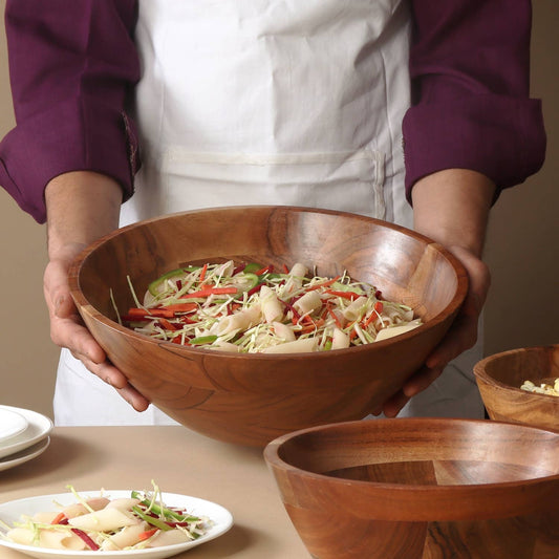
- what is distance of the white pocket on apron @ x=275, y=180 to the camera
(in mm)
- 1677 millimetres
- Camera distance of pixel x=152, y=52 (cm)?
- 172.8 centimetres
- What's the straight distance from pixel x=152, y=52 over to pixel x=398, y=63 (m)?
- 0.289 metres
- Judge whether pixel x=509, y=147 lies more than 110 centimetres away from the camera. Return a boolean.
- true
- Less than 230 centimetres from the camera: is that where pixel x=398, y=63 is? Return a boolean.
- true
